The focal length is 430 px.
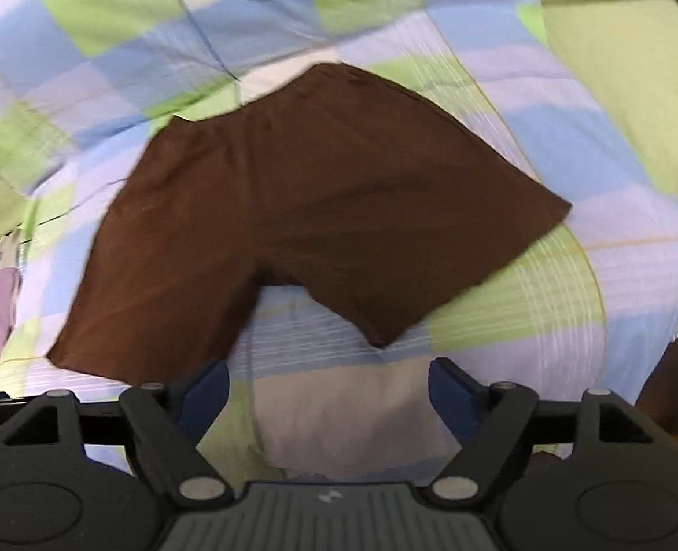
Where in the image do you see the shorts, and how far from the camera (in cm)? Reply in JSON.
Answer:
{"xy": [305, 213], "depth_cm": 47.2}

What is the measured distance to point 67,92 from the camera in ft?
1.844

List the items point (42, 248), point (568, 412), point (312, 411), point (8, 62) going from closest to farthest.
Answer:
point (568, 412) → point (312, 411) → point (8, 62) → point (42, 248)

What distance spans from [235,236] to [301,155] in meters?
0.132

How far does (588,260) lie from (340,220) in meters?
0.264

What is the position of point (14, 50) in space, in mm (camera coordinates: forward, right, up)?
(451, -504, 345)

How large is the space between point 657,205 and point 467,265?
253 mm

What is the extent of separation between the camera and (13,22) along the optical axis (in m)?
0.411

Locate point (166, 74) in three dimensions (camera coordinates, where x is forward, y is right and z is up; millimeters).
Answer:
(590, -275, 319)

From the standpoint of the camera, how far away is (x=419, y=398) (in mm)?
366

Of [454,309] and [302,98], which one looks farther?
[302,98]

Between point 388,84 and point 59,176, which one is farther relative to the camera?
point 59,176

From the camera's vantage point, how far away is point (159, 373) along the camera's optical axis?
0.417m

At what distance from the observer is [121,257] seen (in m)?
0.518

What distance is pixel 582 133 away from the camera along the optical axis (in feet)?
1.474

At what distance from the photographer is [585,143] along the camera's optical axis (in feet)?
1.451

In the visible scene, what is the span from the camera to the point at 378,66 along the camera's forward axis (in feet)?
1.890

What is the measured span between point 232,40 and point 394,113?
287mm
